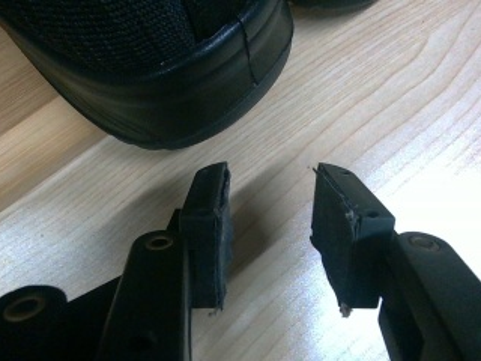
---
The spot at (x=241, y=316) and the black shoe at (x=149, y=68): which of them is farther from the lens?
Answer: spot at (x=241, y=316)
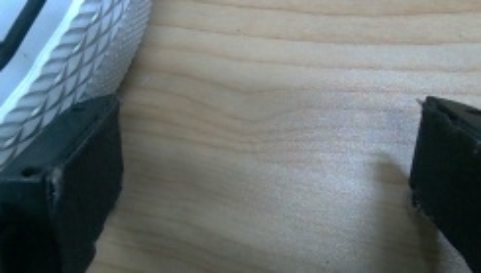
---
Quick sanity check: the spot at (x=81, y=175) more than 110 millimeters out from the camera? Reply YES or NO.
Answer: NO
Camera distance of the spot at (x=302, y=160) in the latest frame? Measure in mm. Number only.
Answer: 109
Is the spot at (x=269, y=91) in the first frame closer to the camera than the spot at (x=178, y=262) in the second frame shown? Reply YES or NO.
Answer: NO
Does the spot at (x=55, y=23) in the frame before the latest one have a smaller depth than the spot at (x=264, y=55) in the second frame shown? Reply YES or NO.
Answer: YES
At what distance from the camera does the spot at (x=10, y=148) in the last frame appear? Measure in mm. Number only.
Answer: 78
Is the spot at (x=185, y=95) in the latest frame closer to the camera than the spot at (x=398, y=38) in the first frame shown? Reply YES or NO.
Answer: YES
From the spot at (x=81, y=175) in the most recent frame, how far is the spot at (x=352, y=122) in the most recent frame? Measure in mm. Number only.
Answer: 72
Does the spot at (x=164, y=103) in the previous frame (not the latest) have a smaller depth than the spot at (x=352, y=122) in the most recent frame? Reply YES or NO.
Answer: YES
